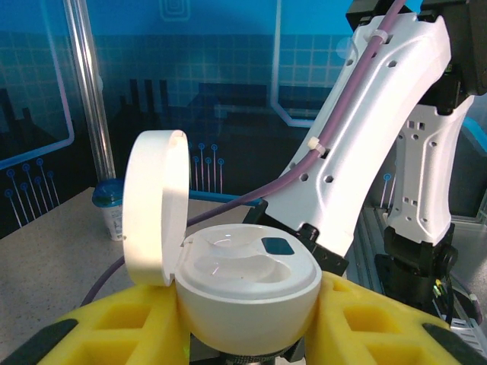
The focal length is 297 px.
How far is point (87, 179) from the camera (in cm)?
85.5
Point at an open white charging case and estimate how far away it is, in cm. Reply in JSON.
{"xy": [247, 278], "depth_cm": 7.2}
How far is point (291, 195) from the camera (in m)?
0.215
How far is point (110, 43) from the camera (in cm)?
75.5
